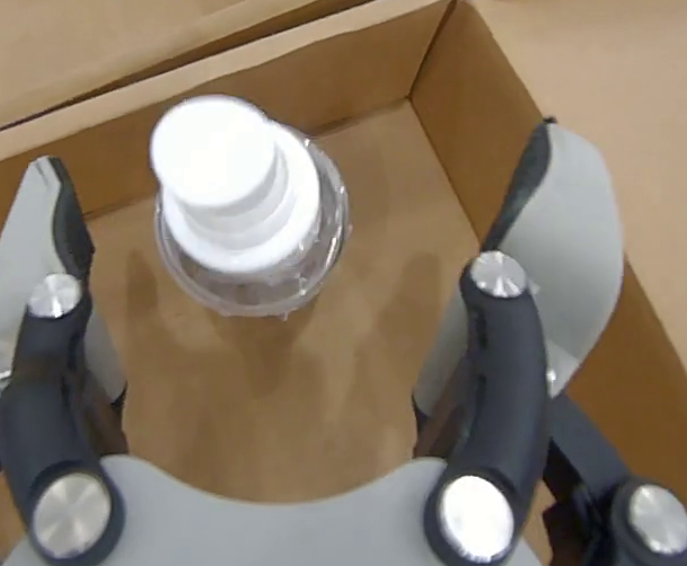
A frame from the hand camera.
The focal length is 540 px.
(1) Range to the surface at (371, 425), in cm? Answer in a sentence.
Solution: From where the picture was taken, the surface at (371, 425) is about 20.2 cm away.
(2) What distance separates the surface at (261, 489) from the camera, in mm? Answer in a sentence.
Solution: The camera sees the surface at (261, 489) at a depth of 198 mm.
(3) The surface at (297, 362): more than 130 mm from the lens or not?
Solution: yes
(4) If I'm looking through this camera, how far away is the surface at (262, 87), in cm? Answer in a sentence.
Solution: The z-distance from the camera to the surface at (262, 87) is 15.4 cm.
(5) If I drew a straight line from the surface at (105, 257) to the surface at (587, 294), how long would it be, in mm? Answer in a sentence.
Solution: The real-world distance between the surface at (105, 257) and the surface at (587, 294) is approximately 167 mm.
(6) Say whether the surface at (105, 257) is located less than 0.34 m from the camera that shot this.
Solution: yes
